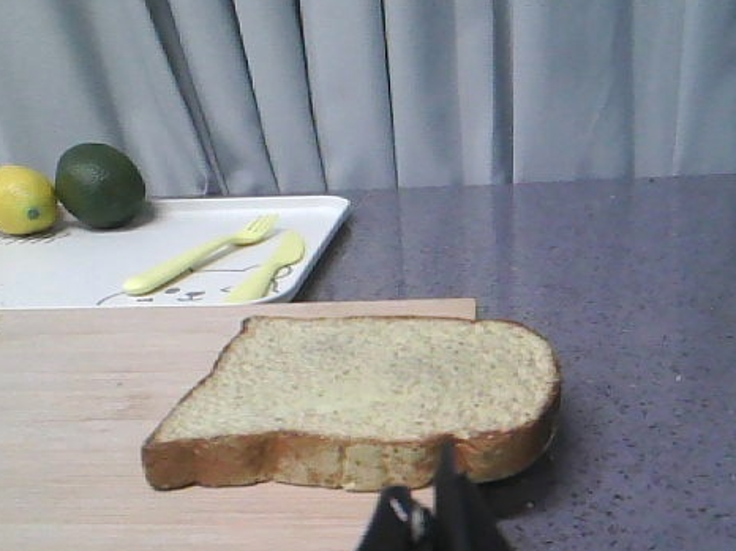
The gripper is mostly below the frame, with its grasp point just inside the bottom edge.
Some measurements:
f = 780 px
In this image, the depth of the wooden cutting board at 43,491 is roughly 27.5 centimetres.
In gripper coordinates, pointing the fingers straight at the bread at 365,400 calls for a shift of 2.2 centimetres to the left and 5.4 centimetres down.
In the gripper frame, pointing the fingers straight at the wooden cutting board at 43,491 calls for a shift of 13.5 centimetres to the left and 7.9 centimetres down.
